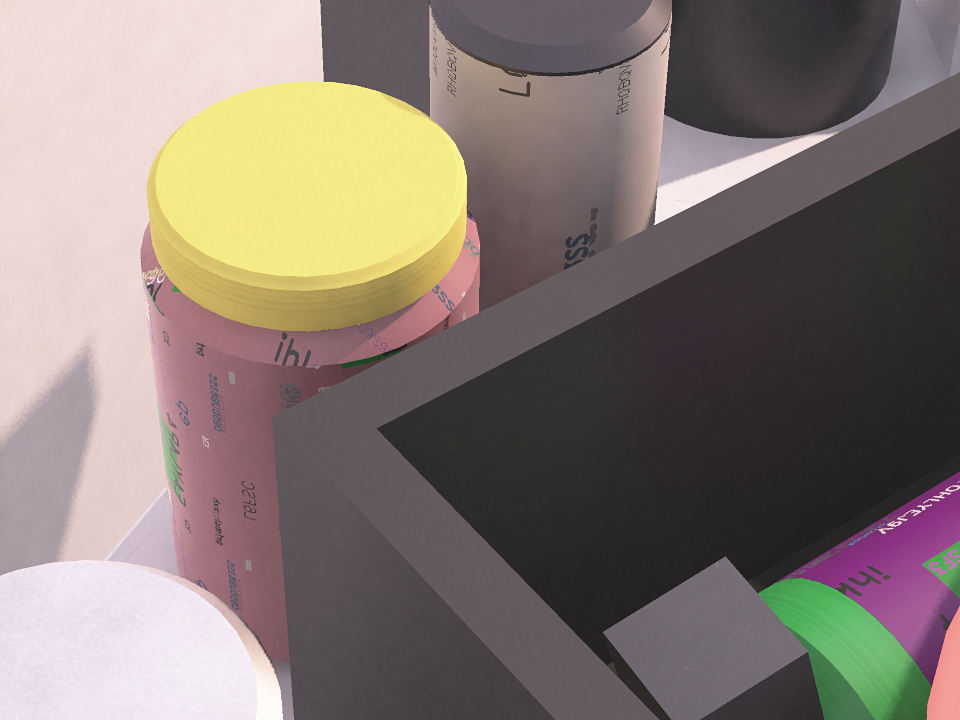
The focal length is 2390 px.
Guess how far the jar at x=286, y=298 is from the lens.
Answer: 47.0 cm
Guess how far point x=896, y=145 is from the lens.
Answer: 50.3 cm
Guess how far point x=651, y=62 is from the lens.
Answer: 51.5 cm
